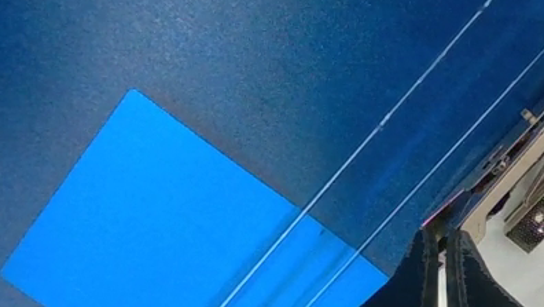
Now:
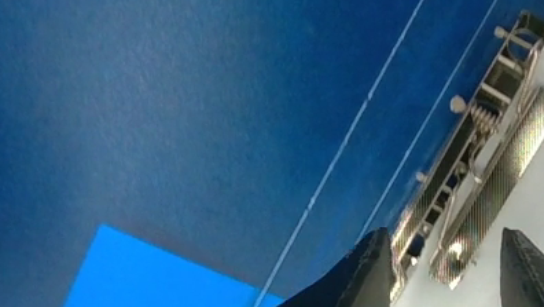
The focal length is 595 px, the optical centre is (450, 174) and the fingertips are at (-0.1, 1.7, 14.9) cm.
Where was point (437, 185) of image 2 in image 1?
[541, 128]
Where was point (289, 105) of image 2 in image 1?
out of view
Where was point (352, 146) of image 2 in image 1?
[451, 59]
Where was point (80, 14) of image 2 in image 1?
out of view
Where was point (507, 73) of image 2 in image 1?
out of view
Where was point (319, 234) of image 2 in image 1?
[385, 158]
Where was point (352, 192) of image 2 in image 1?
[437, 115]
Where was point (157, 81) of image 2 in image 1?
out of view
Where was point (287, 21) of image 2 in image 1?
out of view
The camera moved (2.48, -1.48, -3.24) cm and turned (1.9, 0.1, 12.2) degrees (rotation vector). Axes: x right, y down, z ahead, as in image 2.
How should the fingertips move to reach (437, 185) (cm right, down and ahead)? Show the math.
In image 1: (541, 128)
Lens distortion: small
Corrected for the turn = (541, 128) rotated by (-1.9, -0.1, -12.2) degrees = (530, 130)
Shift in x = 530 − 437 = 93 px
Pixels from centre = 530 − 450 = 80 px
Depth = (focal length × move right − pixels from centre × move ahead) / shift = (595 × 2.48 − 80 × (-3.24)) / 93 = (1475.6 − (-259.2)) / 93 = 1734.8 / 93 = 18.7 cm
Right of the camera = (x − centre x) × depth / focal length = (437 − 450) × 18.7 / 595 = -0.4 cm
Down from the camera = (y − centre y) × depth / focal length = (185 − 174) × 18.7 / 595 = 0.3 cm
From the fingertips = (right, down, depth) − fingertips = (-0.4, 0.3, 18.7) − (-0.1, 1.7, 14.9) = (-0.3, -1.4, 3.8) cm
If I closed now, would that point be between the fingertips? no
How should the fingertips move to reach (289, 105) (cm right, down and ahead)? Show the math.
In image 1: out of view, so can't triangulate
Estimated depth ≈ 17.8 cm
Right of the camera = (x − centre x) × depth / focal length = (289 − 450) × 17.8 / 595 = -4.8 cm
Down from the camera = (y − centre y) × depth / focal length = (105 − 174) × 17.8 / 595 = -2.1 cm
From the fingertips = (right, down, depth) − fingertips = (-4.8, -2.1, 17.8) − (-0.1, 1.7, 14.9) = (-4.7, -3.8, 2.9) cm
If I closed now, would that point be between the fingertips? no
